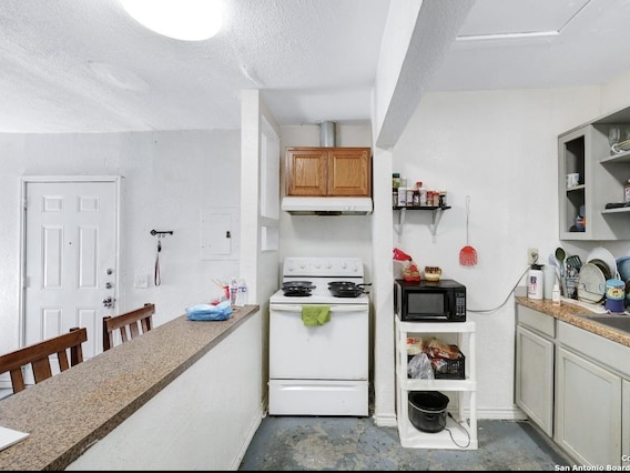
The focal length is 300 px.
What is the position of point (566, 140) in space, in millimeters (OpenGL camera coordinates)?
(1916, 730, -2151)

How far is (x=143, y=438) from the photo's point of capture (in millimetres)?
992

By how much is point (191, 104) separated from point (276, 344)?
2079mm

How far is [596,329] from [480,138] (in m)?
1.55

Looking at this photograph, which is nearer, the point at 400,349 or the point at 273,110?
the point at 400,349

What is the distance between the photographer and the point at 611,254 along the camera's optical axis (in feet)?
6.70

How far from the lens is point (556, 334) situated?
1830mm

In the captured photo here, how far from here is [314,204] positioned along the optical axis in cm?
243

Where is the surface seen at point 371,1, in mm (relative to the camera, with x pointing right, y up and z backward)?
(270, 1117, -1396)

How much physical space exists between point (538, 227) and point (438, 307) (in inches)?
44.0

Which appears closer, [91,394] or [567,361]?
[91,394]

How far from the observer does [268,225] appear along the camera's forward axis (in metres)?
2.57

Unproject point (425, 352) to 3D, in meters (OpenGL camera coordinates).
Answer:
(0.80, -0.83, -2.08)

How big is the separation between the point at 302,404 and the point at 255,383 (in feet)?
1.30

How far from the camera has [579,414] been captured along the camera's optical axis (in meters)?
1.63

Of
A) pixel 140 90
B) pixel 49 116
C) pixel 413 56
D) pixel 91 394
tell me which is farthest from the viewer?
pixel 49 116

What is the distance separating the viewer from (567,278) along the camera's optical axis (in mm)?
2134

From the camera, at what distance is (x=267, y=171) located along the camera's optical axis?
2598 millimetres

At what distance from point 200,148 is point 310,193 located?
1.36m

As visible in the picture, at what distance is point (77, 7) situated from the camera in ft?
4.92

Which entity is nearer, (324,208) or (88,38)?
(88,38)

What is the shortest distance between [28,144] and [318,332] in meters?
3.46

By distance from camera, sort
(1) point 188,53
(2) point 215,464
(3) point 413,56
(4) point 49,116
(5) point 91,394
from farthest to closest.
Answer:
(4) point 49,116
(1) point 188,53
(2) point 215,464
(3) point 413,56
(5) point 91,394
